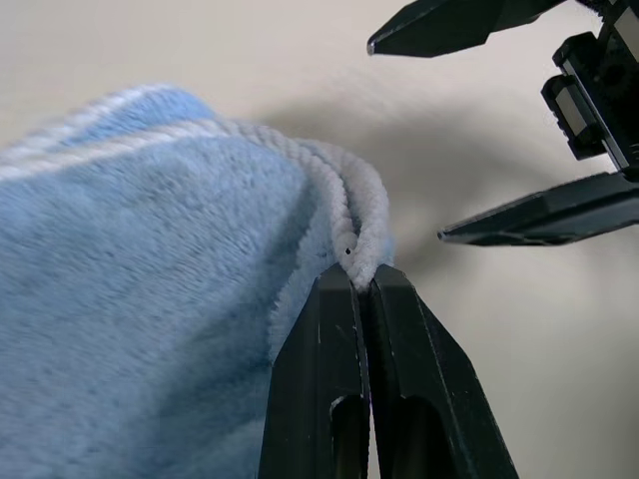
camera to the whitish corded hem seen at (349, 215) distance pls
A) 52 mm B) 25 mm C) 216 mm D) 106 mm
D
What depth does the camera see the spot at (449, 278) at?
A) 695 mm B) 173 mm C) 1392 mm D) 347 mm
B
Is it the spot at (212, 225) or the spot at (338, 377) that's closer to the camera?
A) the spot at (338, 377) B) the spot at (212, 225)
A
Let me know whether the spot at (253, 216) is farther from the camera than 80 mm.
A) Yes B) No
A
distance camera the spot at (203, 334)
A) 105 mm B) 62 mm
A
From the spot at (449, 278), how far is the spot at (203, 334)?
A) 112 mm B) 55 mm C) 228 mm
A
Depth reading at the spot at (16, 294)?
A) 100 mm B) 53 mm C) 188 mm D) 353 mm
A
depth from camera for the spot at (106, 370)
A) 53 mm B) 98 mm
B
